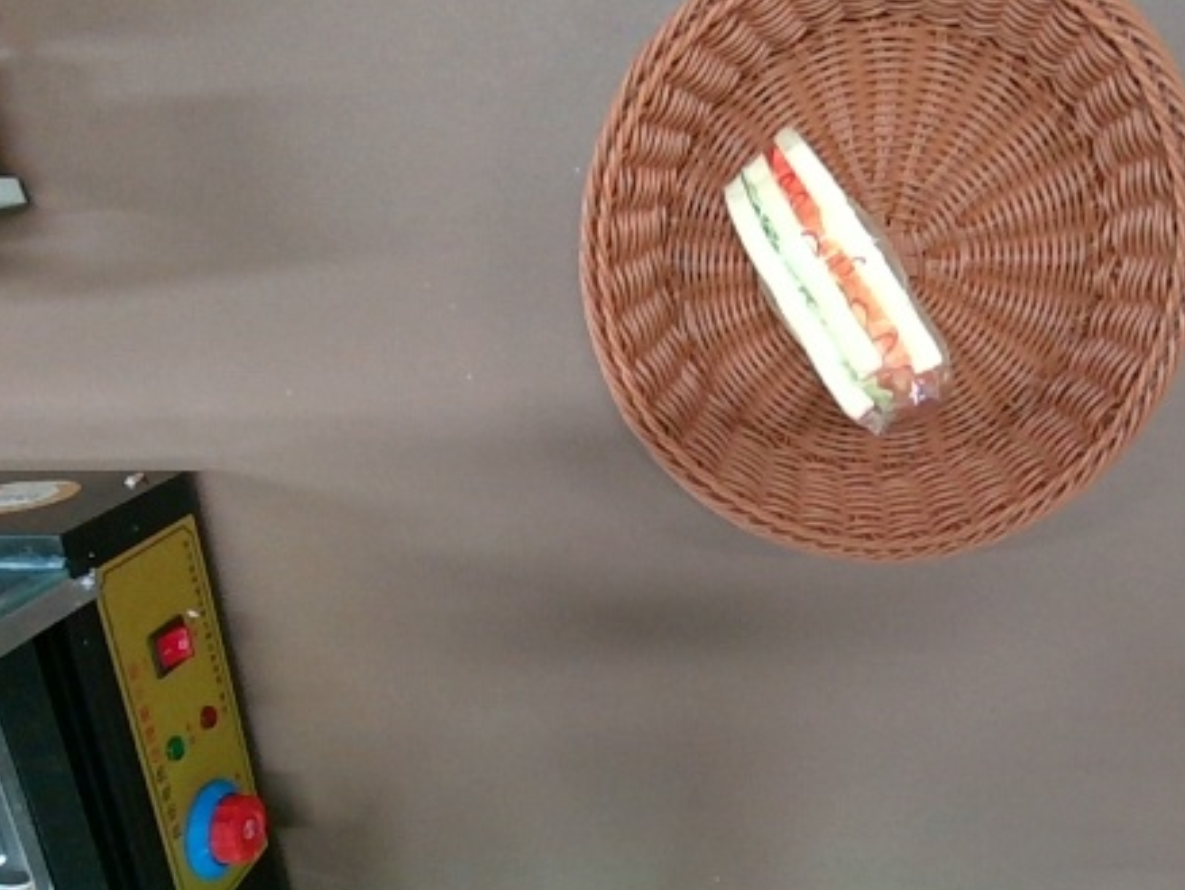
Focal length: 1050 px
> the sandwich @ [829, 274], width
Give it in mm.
About 51 mm.
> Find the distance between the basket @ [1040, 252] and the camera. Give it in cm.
About 52.5 cm.
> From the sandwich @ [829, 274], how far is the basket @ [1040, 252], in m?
About 0.131 m.
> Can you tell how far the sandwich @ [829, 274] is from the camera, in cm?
About 46.2 cm.
